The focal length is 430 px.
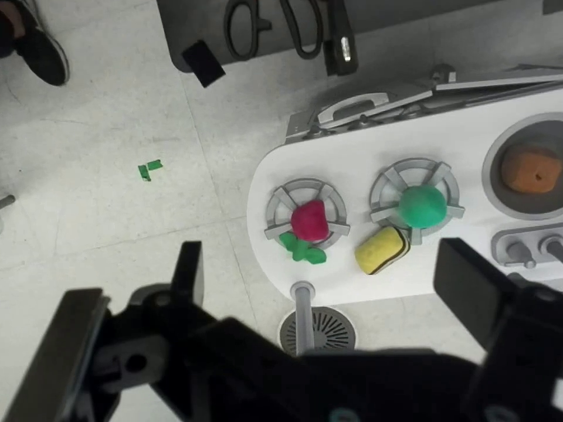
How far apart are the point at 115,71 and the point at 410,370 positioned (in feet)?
3.964

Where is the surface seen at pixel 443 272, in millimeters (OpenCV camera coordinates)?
(59, 22, 163)

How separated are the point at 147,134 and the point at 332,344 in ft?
2.736

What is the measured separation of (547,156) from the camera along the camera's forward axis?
685 mm

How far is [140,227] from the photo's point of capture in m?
1.274

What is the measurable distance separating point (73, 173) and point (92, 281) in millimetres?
361

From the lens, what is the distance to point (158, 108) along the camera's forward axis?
45.35 inches

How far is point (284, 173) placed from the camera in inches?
27.96

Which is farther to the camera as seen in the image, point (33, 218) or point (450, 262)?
point (33, 218)

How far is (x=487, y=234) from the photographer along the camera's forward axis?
0.733 meters

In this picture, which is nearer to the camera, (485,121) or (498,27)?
(485,121)

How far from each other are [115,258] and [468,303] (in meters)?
1.311

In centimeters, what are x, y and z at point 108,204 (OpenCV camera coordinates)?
(-52.2, -1.9, 125.7)

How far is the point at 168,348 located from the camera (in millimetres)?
106

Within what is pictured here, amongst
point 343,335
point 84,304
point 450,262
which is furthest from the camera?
point 343,335

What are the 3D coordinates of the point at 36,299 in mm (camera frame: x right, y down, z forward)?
(-828, 301, 1390)

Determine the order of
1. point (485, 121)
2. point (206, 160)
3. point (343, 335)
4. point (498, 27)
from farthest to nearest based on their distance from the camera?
point (343, 335), point (206, 160), point (498, 27), point (485, 121)

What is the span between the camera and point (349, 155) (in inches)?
27.37

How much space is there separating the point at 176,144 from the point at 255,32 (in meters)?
0.816

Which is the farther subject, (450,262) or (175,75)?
(175,75)

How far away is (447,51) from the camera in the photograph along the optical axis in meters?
1.051

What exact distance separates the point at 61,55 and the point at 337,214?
2.879 ft

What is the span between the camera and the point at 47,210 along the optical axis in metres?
1.277
